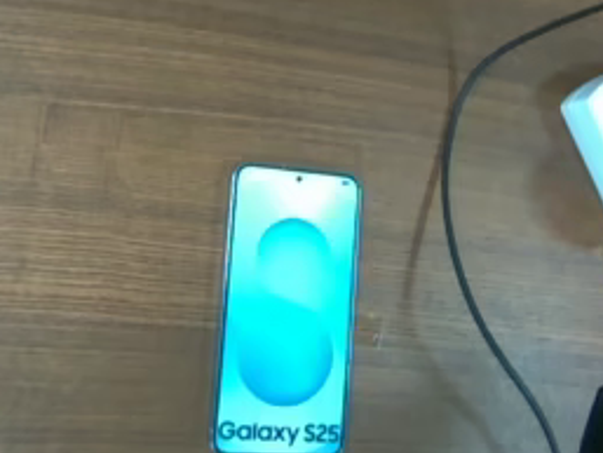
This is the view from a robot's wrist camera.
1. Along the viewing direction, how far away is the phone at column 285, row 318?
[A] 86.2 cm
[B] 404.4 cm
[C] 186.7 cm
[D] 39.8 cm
[D] 39.8 cm
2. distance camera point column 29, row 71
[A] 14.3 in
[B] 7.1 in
[A] 14.3 in
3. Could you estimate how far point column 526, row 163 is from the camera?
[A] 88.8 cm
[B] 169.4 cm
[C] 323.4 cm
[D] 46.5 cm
[D] 46.5 cm
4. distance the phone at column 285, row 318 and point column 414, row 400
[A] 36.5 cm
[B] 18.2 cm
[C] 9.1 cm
[C] 9.1 cm
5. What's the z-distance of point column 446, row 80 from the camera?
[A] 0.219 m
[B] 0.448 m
[B] 0.448 m
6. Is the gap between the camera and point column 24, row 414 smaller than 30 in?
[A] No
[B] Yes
[B] Yes
